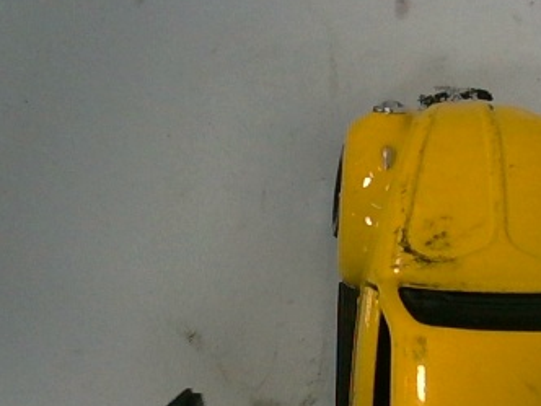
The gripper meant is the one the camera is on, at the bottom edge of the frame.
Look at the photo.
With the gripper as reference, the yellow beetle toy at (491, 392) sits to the right.
